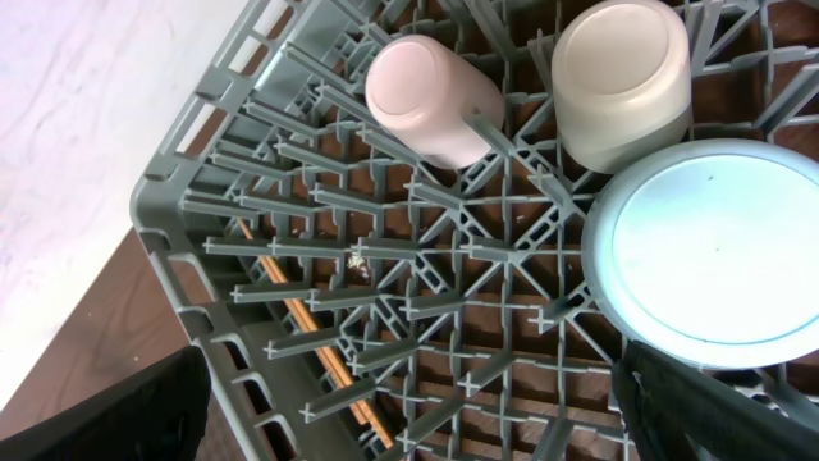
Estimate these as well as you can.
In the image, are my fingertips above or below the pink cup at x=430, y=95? below
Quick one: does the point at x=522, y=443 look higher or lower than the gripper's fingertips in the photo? lower
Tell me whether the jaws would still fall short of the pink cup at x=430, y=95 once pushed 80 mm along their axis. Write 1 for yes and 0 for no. 1
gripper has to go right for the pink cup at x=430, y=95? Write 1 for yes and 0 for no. 1
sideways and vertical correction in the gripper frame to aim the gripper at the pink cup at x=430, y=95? right by 13 mm / up by 42 mm
